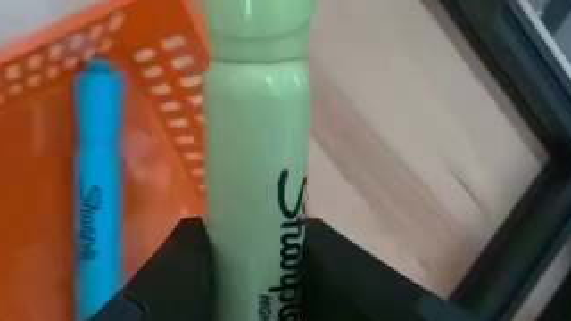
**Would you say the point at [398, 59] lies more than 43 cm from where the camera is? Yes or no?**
no

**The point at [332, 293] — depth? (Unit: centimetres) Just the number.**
8.4

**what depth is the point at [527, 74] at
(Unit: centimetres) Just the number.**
29.6

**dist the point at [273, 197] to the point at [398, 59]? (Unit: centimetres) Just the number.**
20.4

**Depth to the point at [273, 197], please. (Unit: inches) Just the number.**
3.5

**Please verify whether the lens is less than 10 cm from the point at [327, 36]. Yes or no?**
no

